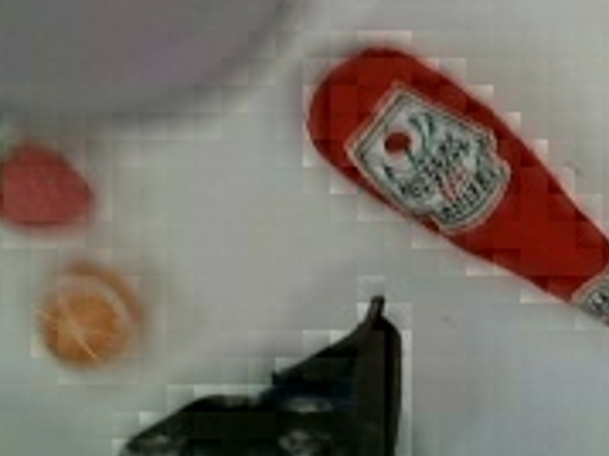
<question>please estimate depth for the point at (549, 1)
1) 52.5 centimeters
2) 248.9 centimeters
3) 114.3 centimeters
4) 24.1 centimeters</question>
<answer>1) 52.5 centimeters</answer>
<question>Judge whether the point at (134, 301) lies more than 100 centimeters away from the camera.
1) Yes
2) No</question>
<answer>2) No</answer>
<question>Checking: how far is the point at (127, 263) from my camera right now?
1) 11.7 centimeters
2) 25.5 centimeters
3) 5.3 centimeters
4) 55.9 centimeters</question>
<answer>4) 55.9 centimeters</answer>
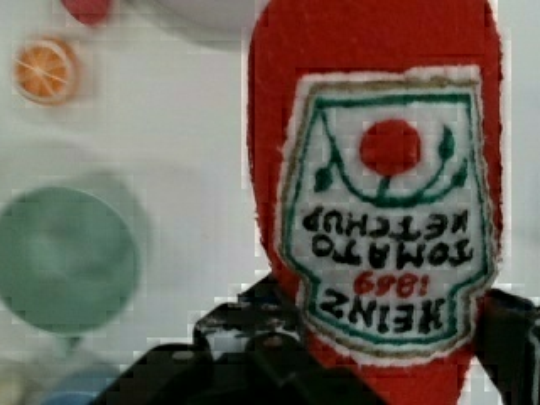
<question>please estimate depth for the point at (223, 161)
1) 12.6 centimeters
2) 6.5 centimeters
3) 24.5 centimeters
4) 47.4 centimeters</question>
<answer>4) 47.4 centimeters</answer>
<question>Judge whether the point at (297, 124) lies more than 26 centimeters away from the camera.
1) Yes
2) No</question>
<answer>2) No</answer>
<question>Checking: how far is the point at (309, 144) from my camera right now?
1) 21.2 centimeters
2) 13.8 centimeters</question>
<answer>2) 13.8 centimeters</answer>
